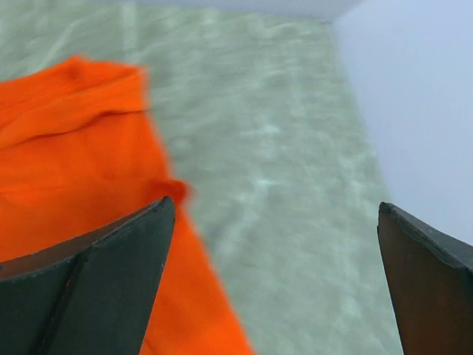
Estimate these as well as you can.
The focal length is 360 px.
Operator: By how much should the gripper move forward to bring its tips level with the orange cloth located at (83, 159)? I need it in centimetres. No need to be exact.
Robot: about 7 centimetres
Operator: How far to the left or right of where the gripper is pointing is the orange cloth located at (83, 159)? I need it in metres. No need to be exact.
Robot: 0.13 metres left
